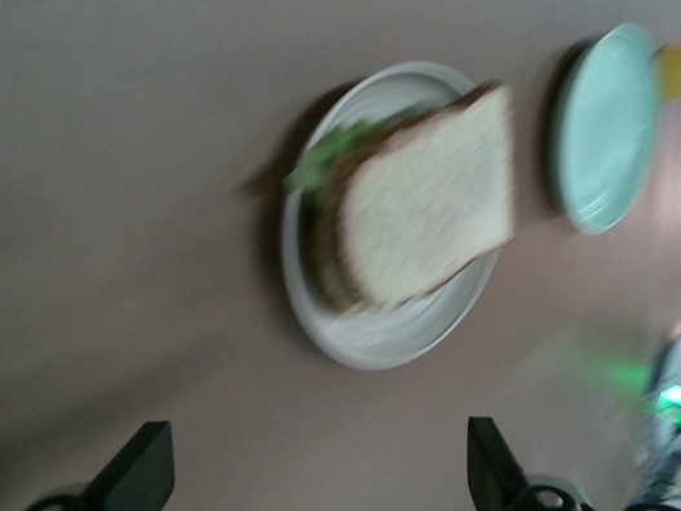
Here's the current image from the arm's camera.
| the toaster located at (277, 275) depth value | Not found. |
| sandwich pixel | (420, 203) |
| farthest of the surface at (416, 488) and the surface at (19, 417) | The surface at (416, 488). |
